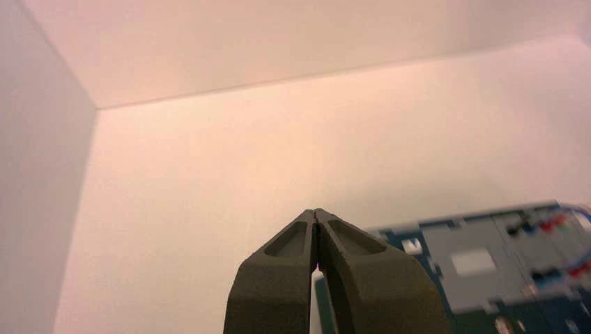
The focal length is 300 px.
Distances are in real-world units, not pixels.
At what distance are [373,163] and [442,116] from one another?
18.8cm

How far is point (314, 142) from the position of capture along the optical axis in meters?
0.572

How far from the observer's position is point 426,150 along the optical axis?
556mm

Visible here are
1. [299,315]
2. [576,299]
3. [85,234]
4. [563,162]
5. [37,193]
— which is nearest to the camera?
[299,315]

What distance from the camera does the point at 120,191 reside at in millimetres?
525

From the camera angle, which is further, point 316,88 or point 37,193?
point 316,88

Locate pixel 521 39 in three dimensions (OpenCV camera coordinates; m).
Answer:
(0.536, -0.309, 0.706)

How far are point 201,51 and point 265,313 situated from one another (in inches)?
23.19

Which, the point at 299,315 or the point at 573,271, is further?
the point at 573,271

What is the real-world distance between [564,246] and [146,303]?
557 mm

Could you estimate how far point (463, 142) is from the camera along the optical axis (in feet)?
1.853

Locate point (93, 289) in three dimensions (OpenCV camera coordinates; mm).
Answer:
(-295, 177, 439)

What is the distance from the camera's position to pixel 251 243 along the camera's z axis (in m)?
0.471

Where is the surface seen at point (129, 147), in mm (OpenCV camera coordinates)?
(-314, -42, 574)

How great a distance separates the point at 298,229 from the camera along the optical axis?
0.359ft

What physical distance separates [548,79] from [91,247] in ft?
3.095

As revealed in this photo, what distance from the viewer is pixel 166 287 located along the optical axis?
439 mm

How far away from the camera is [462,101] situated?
24.39 inches

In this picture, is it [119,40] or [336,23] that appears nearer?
[119,40]

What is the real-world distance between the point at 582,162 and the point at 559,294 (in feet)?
1.074

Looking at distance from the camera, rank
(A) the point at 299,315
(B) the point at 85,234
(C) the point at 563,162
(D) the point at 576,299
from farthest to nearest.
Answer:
(C) the point at 563,162 → (B) the point at 85,234 → (D) the point at 576,299 → (A) the point at 299,315

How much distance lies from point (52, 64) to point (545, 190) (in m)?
0.866

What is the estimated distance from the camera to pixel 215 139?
581mm
